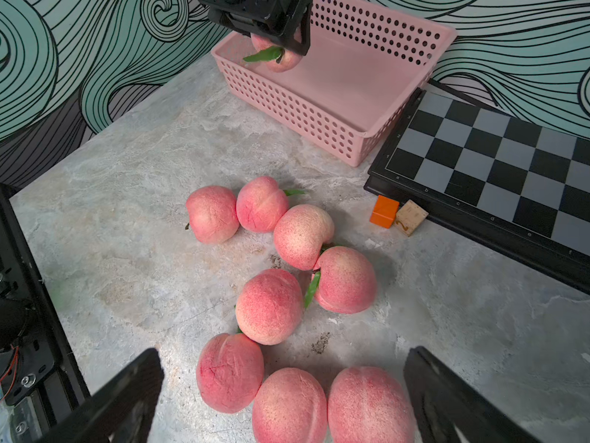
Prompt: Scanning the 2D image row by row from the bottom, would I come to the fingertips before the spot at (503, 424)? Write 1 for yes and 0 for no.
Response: 0

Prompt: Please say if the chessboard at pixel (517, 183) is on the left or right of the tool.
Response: right

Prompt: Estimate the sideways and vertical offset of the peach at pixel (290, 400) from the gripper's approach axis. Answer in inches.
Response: 0.4 to the right and 6.2 down

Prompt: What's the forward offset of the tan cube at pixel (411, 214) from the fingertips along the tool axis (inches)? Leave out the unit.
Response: 9.4

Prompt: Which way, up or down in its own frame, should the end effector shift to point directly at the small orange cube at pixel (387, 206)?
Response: down

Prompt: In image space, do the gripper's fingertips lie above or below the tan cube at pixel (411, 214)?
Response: below

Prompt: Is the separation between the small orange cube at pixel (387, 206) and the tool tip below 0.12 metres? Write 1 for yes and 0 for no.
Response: 0

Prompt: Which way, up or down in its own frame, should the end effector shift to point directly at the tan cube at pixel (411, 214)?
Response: down

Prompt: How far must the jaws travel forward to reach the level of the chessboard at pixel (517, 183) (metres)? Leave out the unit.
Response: 0.245

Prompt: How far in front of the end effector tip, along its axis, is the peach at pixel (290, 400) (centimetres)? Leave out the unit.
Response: 7.5

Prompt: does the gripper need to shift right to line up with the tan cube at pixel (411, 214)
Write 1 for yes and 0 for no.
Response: 1

